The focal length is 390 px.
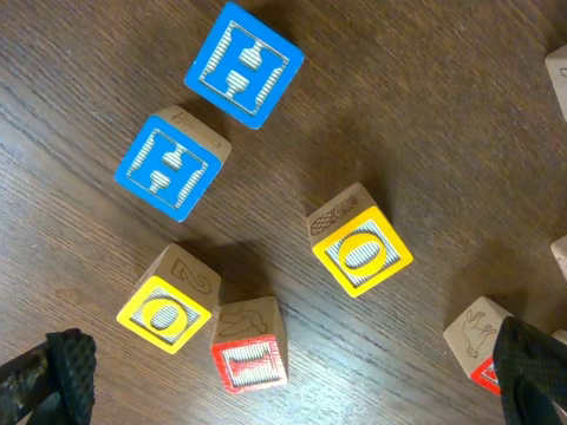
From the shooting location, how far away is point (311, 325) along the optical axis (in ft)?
0.658

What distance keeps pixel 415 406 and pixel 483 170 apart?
0.143m

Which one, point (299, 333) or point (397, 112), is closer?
point (397, 112)

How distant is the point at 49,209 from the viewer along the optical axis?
176mm

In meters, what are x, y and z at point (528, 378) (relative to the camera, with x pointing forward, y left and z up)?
(0.075, -0.048, -0.033)

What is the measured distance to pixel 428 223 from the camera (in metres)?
0.179

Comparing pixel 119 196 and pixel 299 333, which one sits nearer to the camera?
pixel 119 196

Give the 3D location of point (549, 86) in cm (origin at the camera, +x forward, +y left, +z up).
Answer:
(15.7, -11.0, 5.2)

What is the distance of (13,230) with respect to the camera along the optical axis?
18.0cm

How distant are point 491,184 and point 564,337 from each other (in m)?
0.097

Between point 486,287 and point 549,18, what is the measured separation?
0.122m

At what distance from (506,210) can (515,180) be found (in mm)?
15

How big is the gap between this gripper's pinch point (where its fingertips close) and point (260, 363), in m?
0.084

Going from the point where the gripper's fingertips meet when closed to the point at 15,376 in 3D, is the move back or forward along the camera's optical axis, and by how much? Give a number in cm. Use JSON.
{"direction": "back", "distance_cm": 2.7}

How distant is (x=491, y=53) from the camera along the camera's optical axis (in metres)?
0.152

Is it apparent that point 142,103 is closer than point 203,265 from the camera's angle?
Yes

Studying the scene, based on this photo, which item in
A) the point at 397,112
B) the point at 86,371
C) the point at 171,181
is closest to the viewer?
the point at 86,371

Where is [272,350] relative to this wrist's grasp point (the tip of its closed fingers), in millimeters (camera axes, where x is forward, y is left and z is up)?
(74, 4, -27)

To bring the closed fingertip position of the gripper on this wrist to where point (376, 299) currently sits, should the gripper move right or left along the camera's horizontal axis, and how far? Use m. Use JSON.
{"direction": "right", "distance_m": 0.048}

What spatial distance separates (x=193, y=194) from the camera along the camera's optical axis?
142 mm

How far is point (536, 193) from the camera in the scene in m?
0.174

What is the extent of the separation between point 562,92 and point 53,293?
249 mm

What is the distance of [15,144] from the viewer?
0.540ft

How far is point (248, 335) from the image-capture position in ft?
0.554

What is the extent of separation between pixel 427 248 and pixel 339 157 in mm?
63

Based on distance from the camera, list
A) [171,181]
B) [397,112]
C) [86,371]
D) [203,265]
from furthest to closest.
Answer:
[203,265], [397,112], [171,181], [86,371]

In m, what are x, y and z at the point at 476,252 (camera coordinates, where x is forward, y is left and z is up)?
(0.185, -0.093, -0.019)
